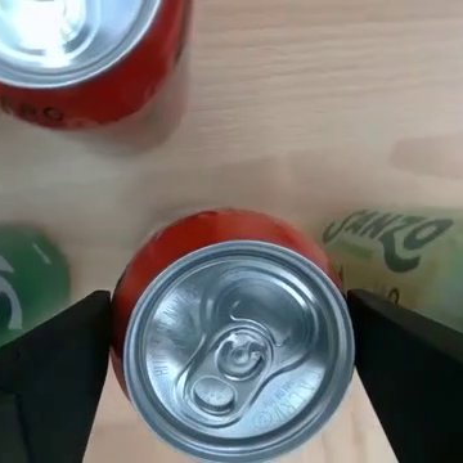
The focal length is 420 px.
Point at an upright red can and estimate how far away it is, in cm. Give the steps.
Position in the image: (229, 341)
Opposite edges: (113, 336), (351, 336)
Span in the image = 351 - 113 = 238 px
Actual span ≈ 5.4 cm
Distance from the camera = focal length * actual span / span in the image = 420 * 5.4 / 238 = 9.5 cm
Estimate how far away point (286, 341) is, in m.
0.093
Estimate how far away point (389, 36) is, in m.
0.207
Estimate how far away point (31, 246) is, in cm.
18.3
